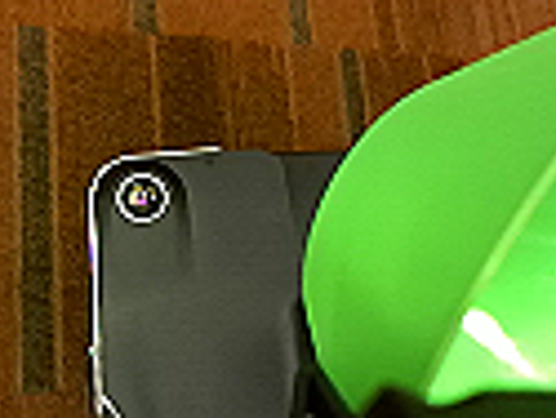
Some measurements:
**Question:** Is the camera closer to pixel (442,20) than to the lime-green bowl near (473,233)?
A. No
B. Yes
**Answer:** A

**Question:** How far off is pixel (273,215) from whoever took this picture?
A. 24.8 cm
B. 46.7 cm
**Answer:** B

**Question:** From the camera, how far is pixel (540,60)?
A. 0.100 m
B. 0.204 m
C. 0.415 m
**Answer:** A

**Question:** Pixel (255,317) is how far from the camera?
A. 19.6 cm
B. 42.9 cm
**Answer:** B

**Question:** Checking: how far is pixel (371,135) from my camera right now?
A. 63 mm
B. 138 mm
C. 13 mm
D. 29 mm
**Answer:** B

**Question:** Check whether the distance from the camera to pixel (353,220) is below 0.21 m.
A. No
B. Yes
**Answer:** B

